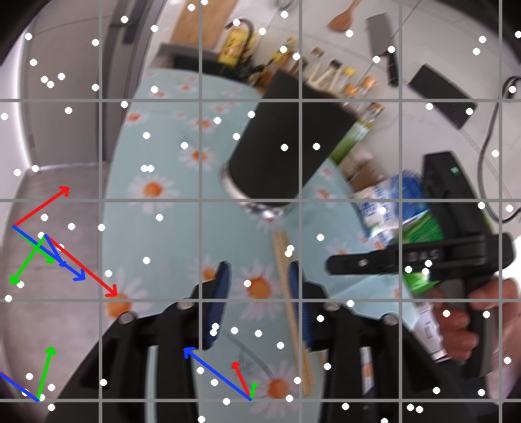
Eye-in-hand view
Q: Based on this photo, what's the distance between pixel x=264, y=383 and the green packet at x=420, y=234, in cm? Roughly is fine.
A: 39
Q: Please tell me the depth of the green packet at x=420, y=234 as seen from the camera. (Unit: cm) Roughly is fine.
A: 32
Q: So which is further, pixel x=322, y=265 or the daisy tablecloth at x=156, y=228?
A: pixel x=322, y=265
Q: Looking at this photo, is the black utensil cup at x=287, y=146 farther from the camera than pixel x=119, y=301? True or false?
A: true
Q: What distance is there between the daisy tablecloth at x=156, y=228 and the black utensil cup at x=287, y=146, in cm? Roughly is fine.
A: 16
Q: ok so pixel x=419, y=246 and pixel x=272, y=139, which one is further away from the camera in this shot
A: pixel x=272, y=139
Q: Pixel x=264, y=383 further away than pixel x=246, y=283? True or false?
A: false
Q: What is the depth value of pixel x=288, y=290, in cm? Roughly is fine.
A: 21
